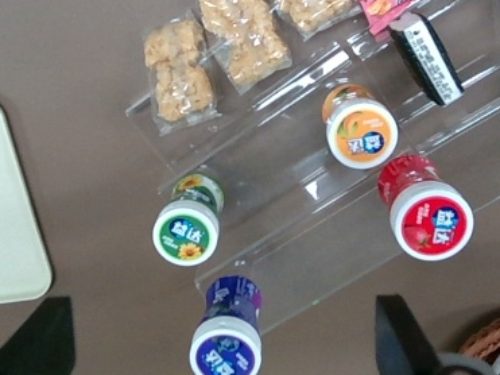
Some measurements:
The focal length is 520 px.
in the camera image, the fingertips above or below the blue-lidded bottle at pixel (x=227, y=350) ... Above.
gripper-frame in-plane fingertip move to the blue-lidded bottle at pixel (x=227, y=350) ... Left 1 inch, then down 6 inches.
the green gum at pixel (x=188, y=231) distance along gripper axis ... 11 inches.
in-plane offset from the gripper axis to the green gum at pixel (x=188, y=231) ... You'd move 2 inches left and 3 inches down.
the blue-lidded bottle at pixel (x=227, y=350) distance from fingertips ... 10 inches.
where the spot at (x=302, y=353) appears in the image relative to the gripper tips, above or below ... Below.
